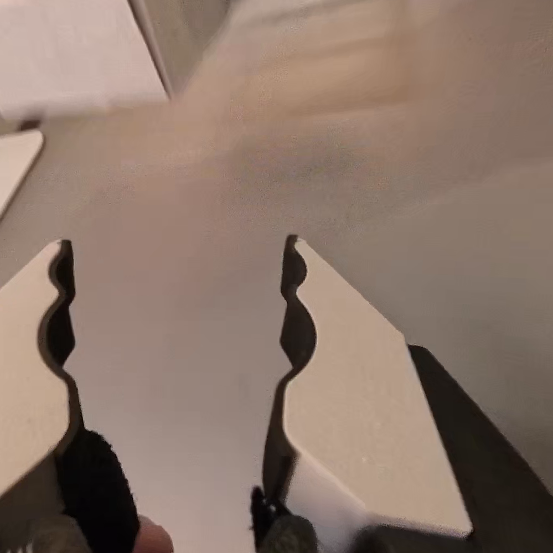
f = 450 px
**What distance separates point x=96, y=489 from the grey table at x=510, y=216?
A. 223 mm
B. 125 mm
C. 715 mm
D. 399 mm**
A.

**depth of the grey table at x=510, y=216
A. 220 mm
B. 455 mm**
A.

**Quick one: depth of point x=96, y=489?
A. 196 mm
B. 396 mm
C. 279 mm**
A.

